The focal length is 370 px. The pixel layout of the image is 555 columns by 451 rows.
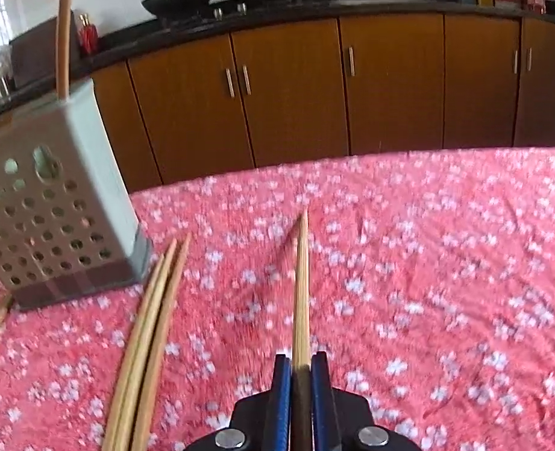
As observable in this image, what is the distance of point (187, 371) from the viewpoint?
0.192 m

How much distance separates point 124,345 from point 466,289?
221mm

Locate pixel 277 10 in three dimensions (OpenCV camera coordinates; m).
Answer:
(-0.011, -0.766, 1.164)

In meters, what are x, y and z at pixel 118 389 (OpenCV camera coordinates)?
(-0.092, 0.089, 0.182)

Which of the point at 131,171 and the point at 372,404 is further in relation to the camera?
the point at 131,171

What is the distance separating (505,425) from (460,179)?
247 millimetres

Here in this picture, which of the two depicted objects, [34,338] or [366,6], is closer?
[34,338]

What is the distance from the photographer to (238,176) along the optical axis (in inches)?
15.06

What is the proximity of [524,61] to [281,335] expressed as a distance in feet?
5.539

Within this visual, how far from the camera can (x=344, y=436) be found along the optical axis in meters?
0.069

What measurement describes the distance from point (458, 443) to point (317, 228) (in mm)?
189

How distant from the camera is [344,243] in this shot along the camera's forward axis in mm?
268

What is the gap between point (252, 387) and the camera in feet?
0.583

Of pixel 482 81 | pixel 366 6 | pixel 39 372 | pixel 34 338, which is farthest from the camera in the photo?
pixel 482 81

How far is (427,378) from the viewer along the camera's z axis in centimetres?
16.4

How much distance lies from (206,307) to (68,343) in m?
0.106

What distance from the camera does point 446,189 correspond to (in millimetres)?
313

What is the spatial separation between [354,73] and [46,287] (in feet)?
4.256

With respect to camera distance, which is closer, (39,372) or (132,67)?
(39,372)

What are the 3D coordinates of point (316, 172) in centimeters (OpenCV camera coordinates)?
(3.7, -5.2, 36.3)

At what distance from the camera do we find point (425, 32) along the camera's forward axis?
1.205 metres

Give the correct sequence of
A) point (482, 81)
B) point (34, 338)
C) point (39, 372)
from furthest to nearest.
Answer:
point (482, 81) > point (34, 338) > point (39, 372)

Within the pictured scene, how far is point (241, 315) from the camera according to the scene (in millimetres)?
223
